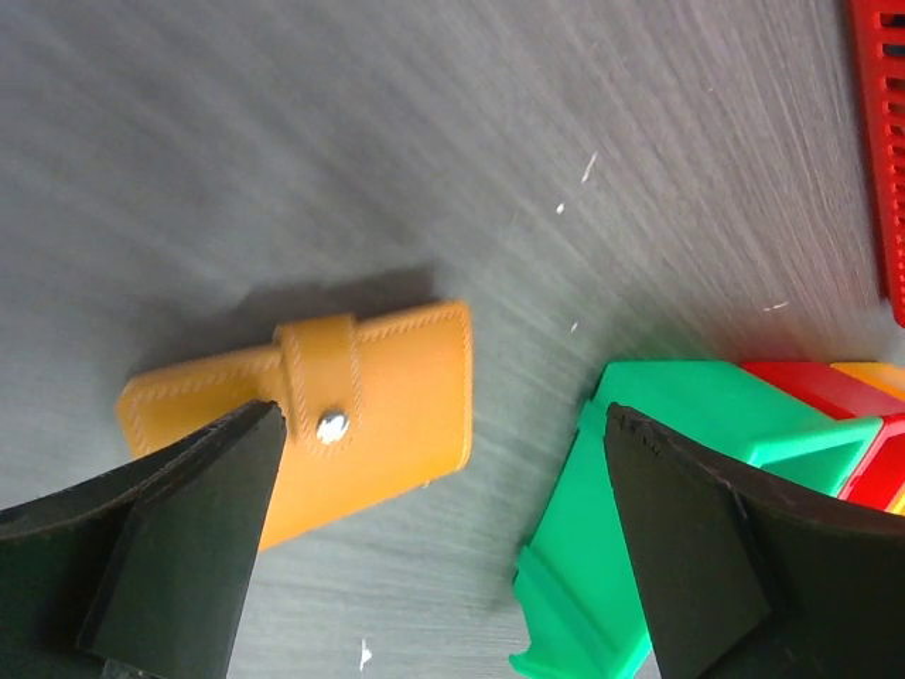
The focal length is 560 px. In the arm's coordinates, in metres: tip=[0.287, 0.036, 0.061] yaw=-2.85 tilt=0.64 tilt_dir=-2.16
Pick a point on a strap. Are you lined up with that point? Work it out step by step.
Strap: pixel (318, 375)
Going straight down, the gripper lands at: (396, 364)
Error right in the image: about -0.024 m
Error up in the image: about 0.003 m
Image right, in the arm's axes = (cos(yaw), sin(yaw)) = (cos(-2.85), sin(-2.85)) = (-0.958, -0.287)
Image up, in the arm's axes = (-sin(yaw), cos(yaw)) = (0.287, -0.958)
Move = error right * image right + error up * image up = -0.024 * (-0.958, -0.287) + 0.003 * (0.287, -0.958) = (0.024, 0.004) m
New position = tip + move = (0.287, 0.036) + (0.024, 0.004) = (0.311, 0.040) m
Length of the move = sqrt(0.024^2 + 0.004^2) = 0.024 m
Lined up (within 0.02 m)? 0.024 >= 0.02, so no
